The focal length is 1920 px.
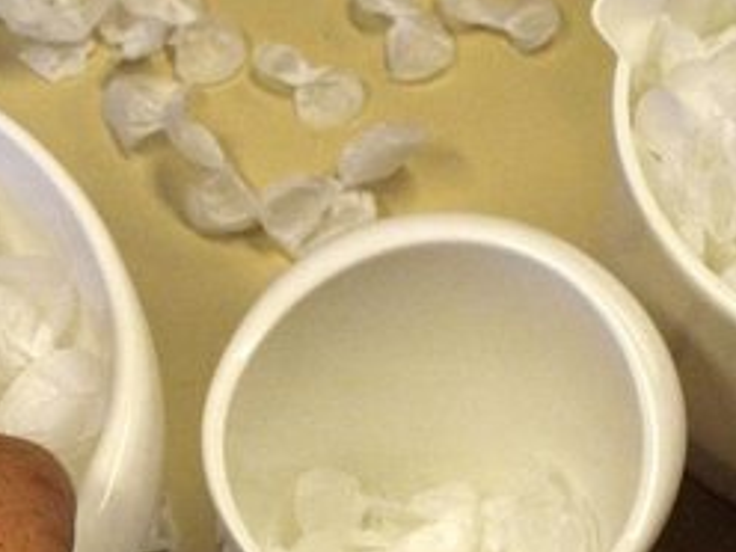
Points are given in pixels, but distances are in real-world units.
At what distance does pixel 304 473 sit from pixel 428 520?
45 mm

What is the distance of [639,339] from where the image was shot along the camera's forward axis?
576mm

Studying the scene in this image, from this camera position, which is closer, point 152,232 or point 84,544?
point 84,544

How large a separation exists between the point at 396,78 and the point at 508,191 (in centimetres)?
7

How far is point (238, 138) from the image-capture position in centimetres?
76

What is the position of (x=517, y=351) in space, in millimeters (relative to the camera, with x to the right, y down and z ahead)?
(48, 25, 622)

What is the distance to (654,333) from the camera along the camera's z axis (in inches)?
22.8

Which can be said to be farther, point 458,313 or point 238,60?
point 238,60

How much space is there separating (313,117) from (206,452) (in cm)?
25

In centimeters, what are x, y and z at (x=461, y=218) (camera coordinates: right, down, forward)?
(3, -2, 60)

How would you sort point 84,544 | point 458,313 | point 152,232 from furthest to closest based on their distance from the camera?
1. point 152,232
2. point 458,313
3. point 84,544

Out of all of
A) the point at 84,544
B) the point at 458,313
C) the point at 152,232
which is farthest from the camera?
the point at 152,232

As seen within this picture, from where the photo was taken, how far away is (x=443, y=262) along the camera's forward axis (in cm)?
60

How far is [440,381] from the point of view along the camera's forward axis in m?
0.64

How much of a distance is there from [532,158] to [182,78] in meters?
0.14

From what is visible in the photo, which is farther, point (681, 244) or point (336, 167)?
point (336, 167)

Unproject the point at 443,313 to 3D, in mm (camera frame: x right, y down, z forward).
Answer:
(24, 12, 619)

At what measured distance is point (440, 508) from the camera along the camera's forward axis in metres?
0.63

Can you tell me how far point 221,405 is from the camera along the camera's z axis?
1.83 ft

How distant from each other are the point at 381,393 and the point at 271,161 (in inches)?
6.1

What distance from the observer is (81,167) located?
76 centimetres

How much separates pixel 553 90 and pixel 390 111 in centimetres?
7

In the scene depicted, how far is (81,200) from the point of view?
58 centimetres
